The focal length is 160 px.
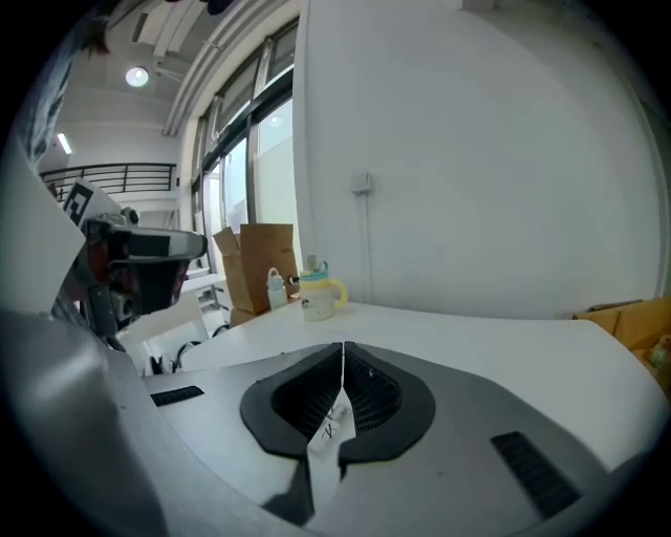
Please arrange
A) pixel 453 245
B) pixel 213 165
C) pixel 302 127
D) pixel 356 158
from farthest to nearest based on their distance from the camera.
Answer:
pixel 213 165 → pixel 302 127 → pixel 356 158 → pixel 453 245

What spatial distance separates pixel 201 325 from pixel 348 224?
1.454 m

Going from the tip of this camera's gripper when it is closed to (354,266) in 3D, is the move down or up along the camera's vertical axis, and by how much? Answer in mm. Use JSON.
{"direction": "up", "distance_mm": 50}

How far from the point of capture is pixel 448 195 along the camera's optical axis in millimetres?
474

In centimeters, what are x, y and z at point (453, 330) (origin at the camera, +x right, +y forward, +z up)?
(30.4, 35.5, -17.4)

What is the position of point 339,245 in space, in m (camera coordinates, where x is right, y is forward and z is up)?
(-0.004, 0.737, 0.095)

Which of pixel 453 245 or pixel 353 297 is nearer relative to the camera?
pixel 453 245

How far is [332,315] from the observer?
0.540 m

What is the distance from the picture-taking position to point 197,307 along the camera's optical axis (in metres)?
1.065

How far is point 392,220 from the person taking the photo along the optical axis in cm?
59.6

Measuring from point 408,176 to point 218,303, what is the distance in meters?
2.262

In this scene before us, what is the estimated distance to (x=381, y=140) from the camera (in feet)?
1.786

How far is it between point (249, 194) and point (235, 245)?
116.6cm

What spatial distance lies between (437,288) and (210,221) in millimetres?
3303

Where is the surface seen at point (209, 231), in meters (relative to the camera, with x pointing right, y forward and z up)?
(-2.297, 2.281, 0.614)

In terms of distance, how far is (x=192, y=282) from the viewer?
1222mm

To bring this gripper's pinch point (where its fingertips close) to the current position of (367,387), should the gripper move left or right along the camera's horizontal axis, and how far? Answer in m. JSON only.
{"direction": "right", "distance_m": 0.022}

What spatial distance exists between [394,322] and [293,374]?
453 millimetres

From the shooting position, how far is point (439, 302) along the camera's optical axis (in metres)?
0.547

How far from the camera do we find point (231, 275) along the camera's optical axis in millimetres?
730

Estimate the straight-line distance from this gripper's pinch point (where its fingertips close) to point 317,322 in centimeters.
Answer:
43.2

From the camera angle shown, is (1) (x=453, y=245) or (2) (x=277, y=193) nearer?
(1) (x=453, y=245)

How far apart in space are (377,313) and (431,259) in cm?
28.2

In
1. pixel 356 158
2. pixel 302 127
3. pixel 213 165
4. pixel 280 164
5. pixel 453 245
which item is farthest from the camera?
pixel 213 165

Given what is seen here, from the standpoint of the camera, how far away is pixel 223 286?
4.758 feet

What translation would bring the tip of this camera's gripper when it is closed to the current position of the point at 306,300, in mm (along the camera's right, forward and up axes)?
(-103, 401, -60)

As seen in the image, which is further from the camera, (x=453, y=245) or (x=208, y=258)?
(x=208, y=258)
